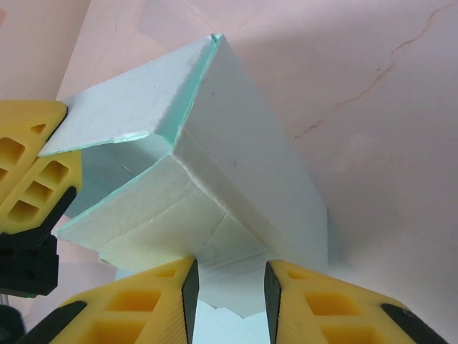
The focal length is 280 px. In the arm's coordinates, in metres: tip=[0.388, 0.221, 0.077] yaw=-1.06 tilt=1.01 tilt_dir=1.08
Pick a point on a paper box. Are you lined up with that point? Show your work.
Paper box: pixel (193, 172)
Spot straight below the gripper: (233, 272)
Gap right in the picture ≈ 0.017 m (measured parallel to the ground, though from here the point appears left of the landing spot)
Gap up in the picture ≈ 0.022 m
Picture right, in the arm's axes = (cos(yaw), sin(yaw)) = (cos(-1.06), sin(-1.06)) = (0.489, -0.872)
Picture up, in the arm's axes = (-sin(yaw), cos(yaw)) = (0.872, 0.489)
Move = gap right × picture right + gap up × picture up = 0.017 × (0.489, -0.872) + 0.022 × (0.872, 0.489) = (0.027, -0.004) m
New position = tip + move = (0.388, 0.221) + (0.027, -0.004) = (0.415, 0.217) m
Distance to move = √(0.027² + (-0.004)²) = 0.027 m
Lined up (within 0.02 m)? 0.027 ≥ 0.02, so no
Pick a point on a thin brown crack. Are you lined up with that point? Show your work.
Thin brown crack: pixel (438, 11)
Spot straight below the gripper: (233, 272)
Gap right in the picture ≈ 0.073 m
Gap up in the picture ≈ 0.114 m
Picture right, in the arm's axes = (cos(yaw), sin(yaw)) = (cos(-1.06), sin(-1.06)) = (0.489, -0.872)
Picture up, in the arm's axes = (-sin(yaw), cos(yaw)) = (0.872, 0.489)
Move = gap right × picture right + gap up × picture up = 0.073 × (0.489, -0.872) + 0.114 × (0.872, 0.489) = (0.135, -0.008) m
New position = tip + move = (0.388, 0.221) + (0.135, -0.008) = (0.523, 0.213) m
Distance to move = √(0.135² + (-0.008)²) = 0.135 m
Lined up (within 0.02 m)? 0.135 ≥ 0.02, so no
